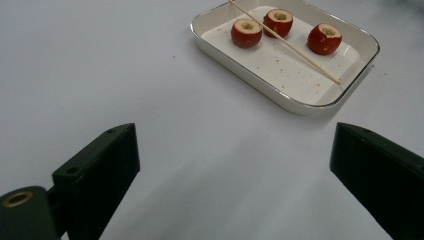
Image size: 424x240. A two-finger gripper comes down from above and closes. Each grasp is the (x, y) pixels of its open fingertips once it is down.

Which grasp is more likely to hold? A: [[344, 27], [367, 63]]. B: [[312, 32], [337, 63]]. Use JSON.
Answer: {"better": "B", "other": "misses"}

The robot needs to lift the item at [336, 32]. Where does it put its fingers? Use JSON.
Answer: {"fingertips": [[296, 37], [344, 57]]}

